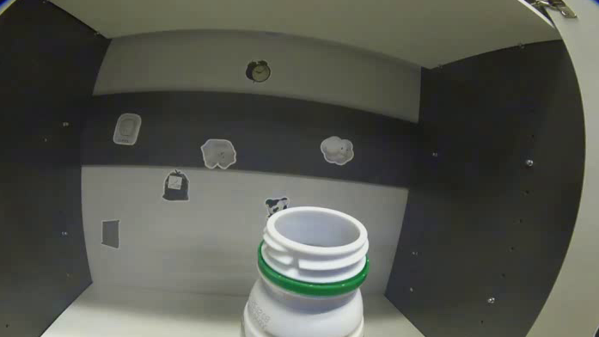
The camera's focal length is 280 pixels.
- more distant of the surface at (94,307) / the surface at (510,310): The surface at (94,307)
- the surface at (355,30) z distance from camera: 0.335 m
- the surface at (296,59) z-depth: 0.383 m
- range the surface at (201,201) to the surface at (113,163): 0.150 m
